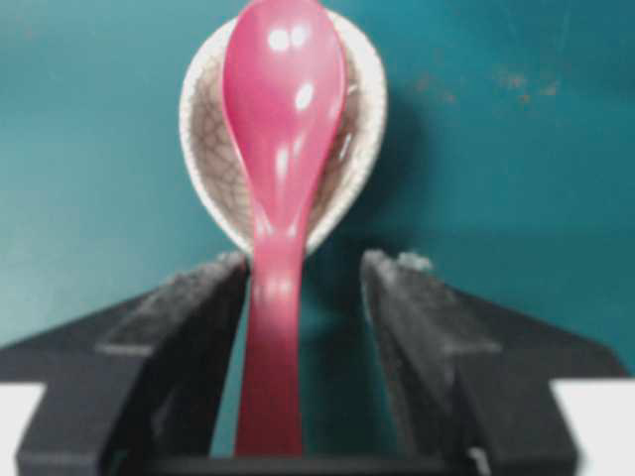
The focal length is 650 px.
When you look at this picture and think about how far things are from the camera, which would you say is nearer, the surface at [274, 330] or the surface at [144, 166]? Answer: The surface at [274, 330]
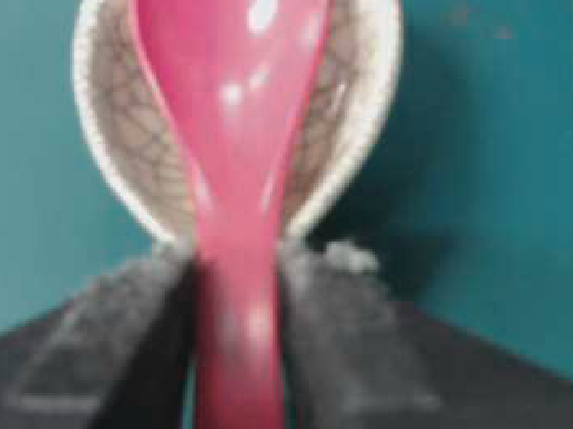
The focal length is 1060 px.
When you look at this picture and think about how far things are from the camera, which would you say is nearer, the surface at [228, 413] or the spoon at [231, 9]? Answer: The surface at [228, 413]
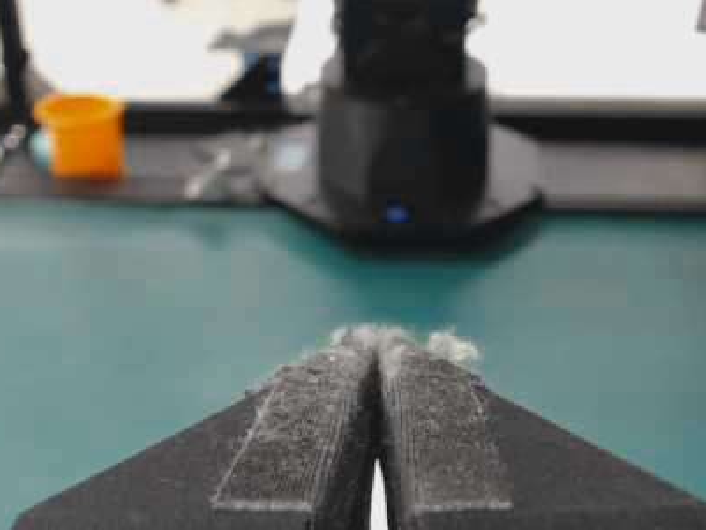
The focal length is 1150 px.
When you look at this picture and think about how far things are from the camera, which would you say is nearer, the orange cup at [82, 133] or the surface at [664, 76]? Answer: The orange cup at [82, 133]
